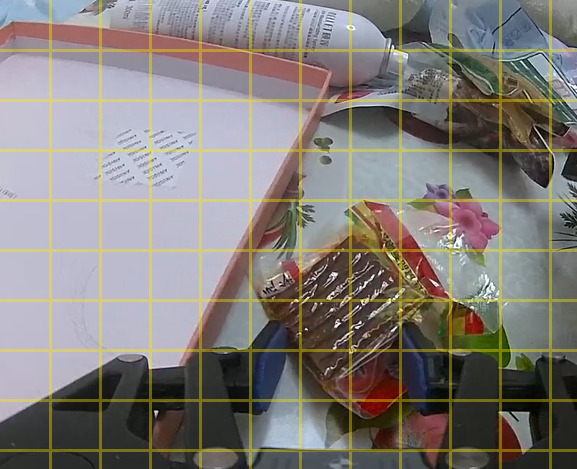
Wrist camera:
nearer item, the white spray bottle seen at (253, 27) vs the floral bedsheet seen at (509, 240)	The floral bedsheet
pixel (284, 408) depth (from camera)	16 centimeters
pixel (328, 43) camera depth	28 centimeters
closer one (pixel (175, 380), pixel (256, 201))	Pixel (175, 380)
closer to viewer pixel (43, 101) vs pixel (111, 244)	Pixel (111, 244)
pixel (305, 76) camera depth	27 centimeters
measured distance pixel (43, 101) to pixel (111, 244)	16 centimeters
